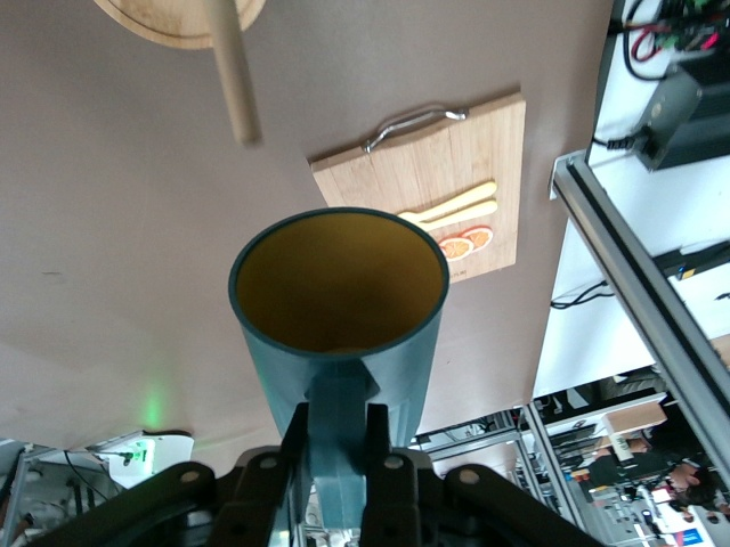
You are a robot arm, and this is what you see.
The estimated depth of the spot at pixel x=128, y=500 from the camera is 3.9 in.
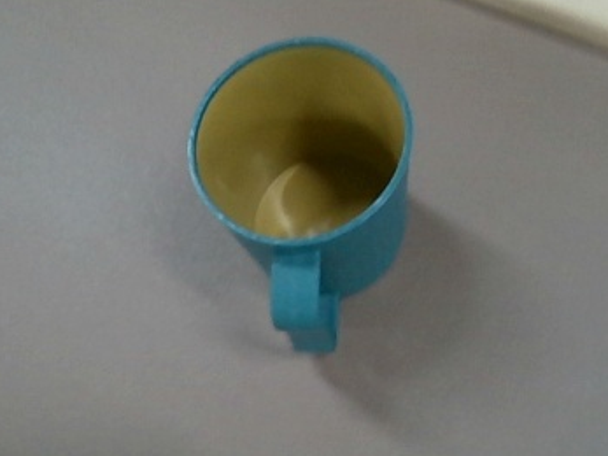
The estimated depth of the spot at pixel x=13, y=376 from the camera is 13.1 in.
